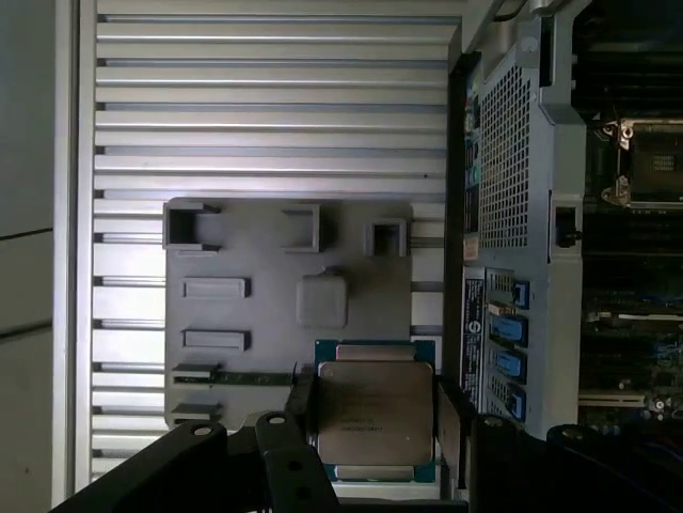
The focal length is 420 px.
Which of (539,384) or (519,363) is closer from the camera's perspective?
(539,384)

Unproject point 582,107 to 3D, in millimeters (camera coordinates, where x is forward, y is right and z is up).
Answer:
(351, 201, 129)

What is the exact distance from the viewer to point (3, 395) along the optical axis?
125.0cm

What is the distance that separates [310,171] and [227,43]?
13.8 cm

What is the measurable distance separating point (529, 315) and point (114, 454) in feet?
1.251

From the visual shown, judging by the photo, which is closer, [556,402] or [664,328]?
[556,402]

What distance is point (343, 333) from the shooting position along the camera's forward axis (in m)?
0.373

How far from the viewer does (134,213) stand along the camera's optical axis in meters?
0.383

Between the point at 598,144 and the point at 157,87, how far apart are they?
0.388 m

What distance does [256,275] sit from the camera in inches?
14.70

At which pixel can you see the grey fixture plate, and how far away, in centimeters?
(245,257), 37.3 centimeters

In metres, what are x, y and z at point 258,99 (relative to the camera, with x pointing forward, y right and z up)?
(0.378, -0.075, 0.145)

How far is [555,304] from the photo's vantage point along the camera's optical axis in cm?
20.5

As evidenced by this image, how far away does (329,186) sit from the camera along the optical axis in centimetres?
37.8

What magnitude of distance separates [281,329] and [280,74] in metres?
0.228

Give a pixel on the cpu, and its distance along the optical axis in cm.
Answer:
(374, 413), 15.6 cm

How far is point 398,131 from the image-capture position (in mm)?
375

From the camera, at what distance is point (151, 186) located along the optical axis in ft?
1.252

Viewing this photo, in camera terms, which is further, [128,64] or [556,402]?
[128,64]
